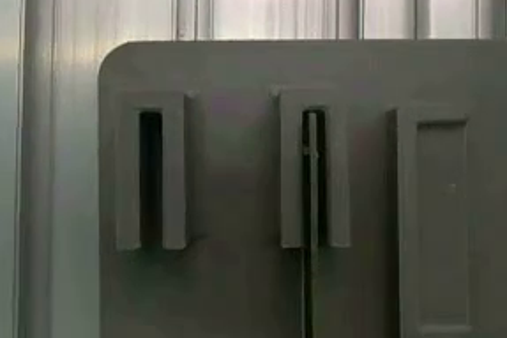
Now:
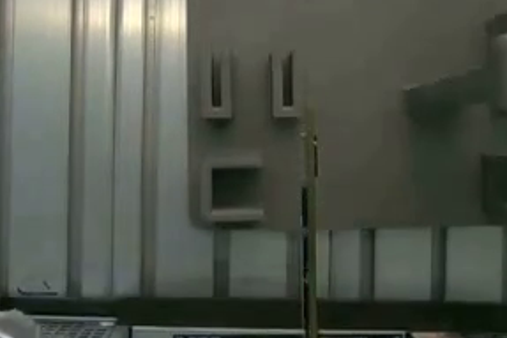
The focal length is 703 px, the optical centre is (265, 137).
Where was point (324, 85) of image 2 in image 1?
out of view
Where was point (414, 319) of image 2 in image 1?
out of view
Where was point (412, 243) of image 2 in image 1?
out of view
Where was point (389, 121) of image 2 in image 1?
out of view
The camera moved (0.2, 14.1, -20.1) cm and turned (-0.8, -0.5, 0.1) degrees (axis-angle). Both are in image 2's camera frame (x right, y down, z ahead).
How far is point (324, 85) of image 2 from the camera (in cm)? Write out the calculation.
In image 1: out of view, so can't triangulate
Estimated depth: about 37.5 cm
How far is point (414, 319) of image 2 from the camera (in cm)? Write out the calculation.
In image 1: out of view, so can't triangulate
Estimated depth: about 36.6 cm
